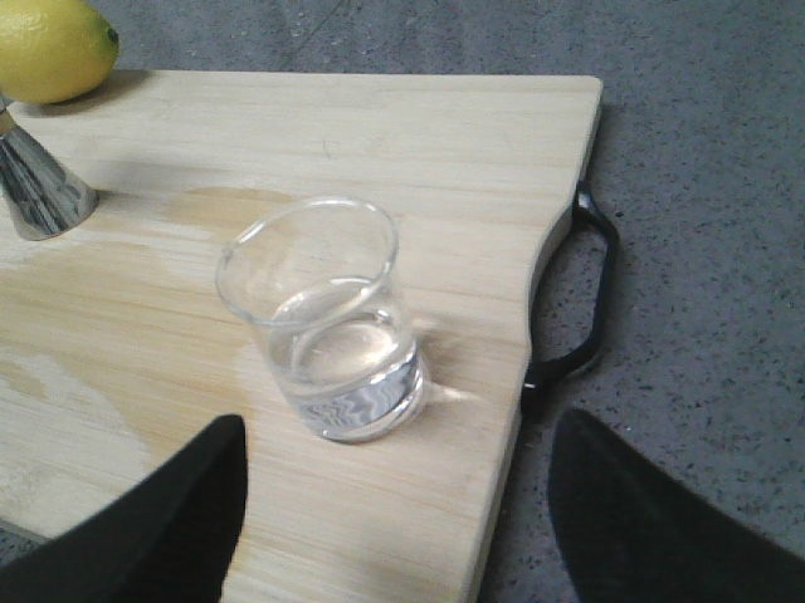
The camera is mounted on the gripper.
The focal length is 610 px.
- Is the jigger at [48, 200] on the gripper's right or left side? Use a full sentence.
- Relative to my fingers, the jigger at [48, 200] is on my left.
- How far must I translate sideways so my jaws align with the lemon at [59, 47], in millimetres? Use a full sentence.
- Lining my fingers up with the lemon at [59, 47] takes a sideways move of 195 millimetres left.
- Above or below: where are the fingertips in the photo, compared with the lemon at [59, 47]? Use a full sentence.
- In the photo, the fingertips are below the lemon at [59, 47].
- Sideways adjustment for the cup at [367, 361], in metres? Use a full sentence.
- The left/right gap between the gripper fingers and the cup at [367, 361] measures 0.011 metres left.
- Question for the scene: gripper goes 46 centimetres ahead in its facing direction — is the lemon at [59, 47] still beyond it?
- nope
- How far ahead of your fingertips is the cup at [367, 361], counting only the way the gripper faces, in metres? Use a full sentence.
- The gripper's remaining advance to be level with the cup at [367, 361] is 0.063 metres.
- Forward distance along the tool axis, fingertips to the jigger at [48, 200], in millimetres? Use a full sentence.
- In the pointing direction, the distance still to close between the jaws and the jigger at [48, 200] is 188 millimetres.
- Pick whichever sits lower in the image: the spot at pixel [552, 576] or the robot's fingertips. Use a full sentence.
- In the image, the spot at pixel [552, 576] appears lower than the robot's fingertips.
